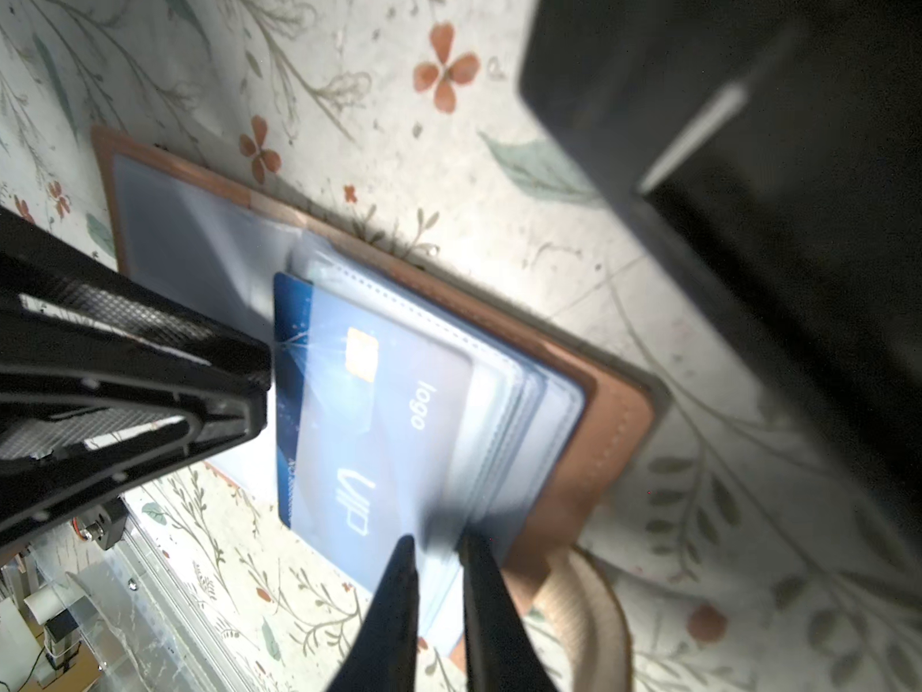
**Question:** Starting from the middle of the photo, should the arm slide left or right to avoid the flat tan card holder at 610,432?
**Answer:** left

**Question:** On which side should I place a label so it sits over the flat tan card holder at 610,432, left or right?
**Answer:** right

